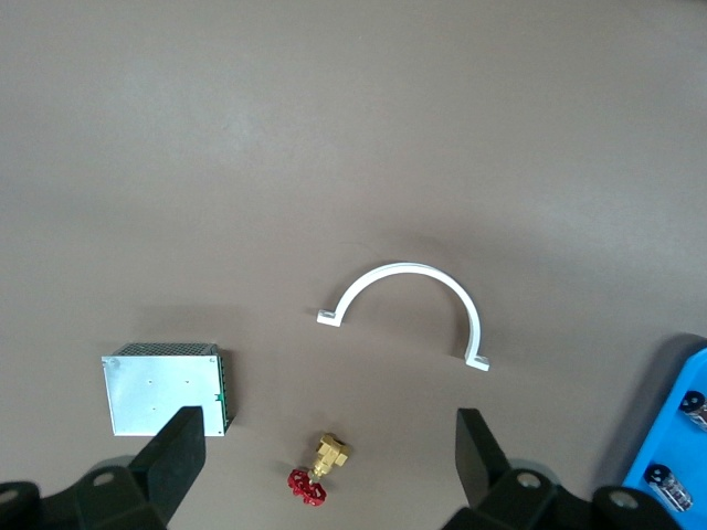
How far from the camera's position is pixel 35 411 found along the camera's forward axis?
523mm

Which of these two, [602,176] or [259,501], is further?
[259,501]

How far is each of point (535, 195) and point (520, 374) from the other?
208 millimetres

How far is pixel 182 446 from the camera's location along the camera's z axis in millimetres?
133

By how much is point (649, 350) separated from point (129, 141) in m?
0.630

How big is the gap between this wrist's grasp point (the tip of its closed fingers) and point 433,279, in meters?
0.336

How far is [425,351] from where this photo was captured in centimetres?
49.9

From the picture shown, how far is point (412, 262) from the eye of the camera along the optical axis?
0.478 m

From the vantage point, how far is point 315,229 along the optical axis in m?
0.474

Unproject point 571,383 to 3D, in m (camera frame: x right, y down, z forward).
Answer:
(0.254, 0.135, 0.503)

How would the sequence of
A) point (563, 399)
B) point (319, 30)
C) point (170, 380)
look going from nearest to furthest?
point (319, 30) → point (170, 380) → point (563, 399)

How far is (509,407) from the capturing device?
0.511 metres

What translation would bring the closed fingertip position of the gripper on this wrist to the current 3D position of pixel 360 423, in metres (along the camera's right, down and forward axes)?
(0.015, 0.124, 0.354)

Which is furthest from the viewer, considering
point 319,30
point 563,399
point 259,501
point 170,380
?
point 259,501

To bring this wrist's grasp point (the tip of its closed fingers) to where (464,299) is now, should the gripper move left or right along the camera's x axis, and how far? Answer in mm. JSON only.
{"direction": "right", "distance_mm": 126}

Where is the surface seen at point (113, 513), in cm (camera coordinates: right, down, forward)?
(-5.0, 5.0, 8.8)

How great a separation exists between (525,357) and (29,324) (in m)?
0.585

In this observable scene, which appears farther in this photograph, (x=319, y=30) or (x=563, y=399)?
(x=563, y=399)

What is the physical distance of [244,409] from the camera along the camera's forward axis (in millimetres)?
518

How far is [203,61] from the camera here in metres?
0.441

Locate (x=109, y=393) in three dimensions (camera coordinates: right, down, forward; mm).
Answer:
(-277, 139, 476)

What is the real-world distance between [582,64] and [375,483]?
53.1 centimetres

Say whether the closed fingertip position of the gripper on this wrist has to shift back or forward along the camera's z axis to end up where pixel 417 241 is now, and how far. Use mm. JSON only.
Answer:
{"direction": "forward", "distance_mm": 309}

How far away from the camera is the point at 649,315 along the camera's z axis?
48.5cm

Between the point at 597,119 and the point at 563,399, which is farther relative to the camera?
the point at 563,399

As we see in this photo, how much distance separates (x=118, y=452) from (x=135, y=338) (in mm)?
155

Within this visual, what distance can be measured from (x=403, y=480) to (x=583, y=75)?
505 mm
